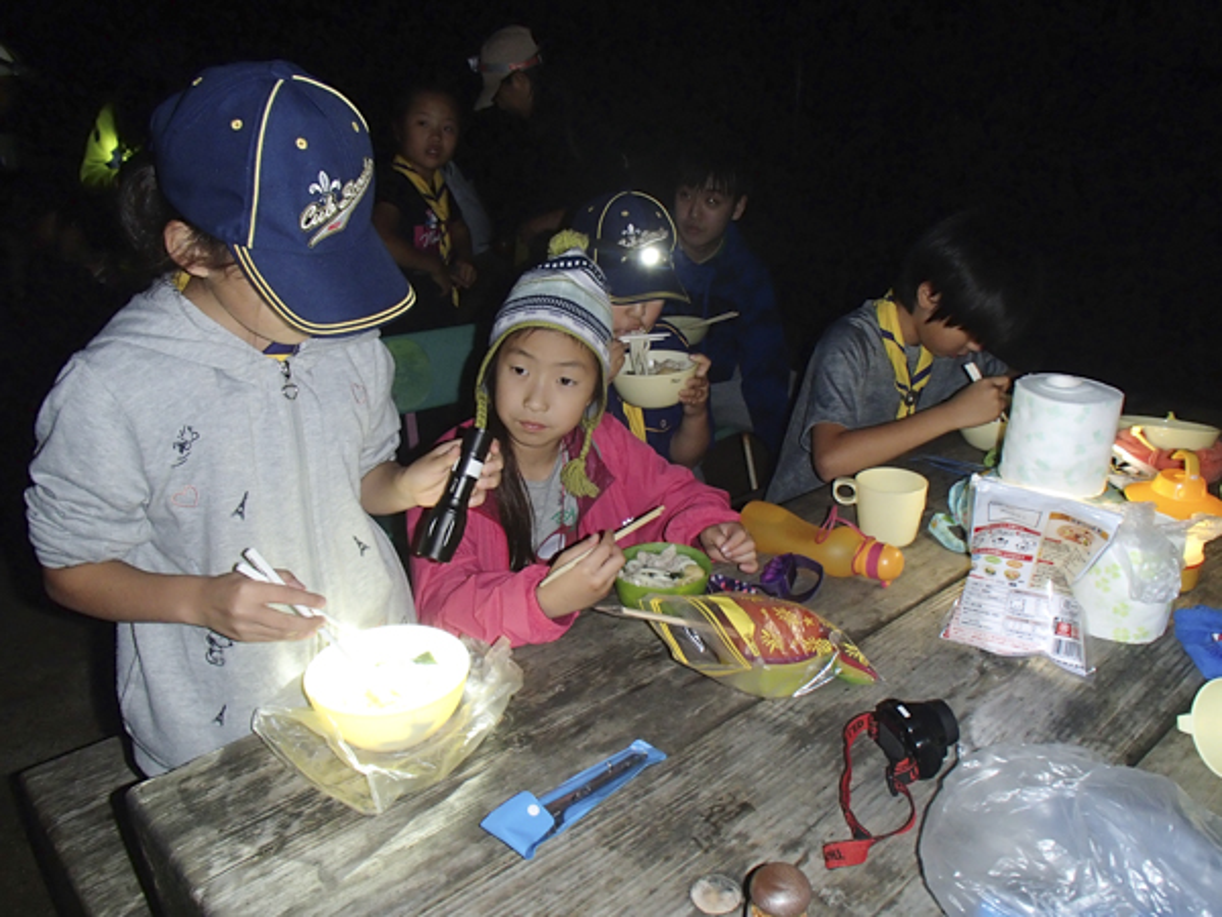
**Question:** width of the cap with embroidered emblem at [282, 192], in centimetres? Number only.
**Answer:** 16.5

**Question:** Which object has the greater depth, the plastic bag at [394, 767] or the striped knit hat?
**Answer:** striped knit hat

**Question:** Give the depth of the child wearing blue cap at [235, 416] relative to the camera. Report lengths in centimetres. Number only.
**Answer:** 105.1

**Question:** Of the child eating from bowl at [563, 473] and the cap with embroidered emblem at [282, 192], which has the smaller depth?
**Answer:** cap with embroidered emblem

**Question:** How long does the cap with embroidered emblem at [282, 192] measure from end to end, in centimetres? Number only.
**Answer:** 27.2

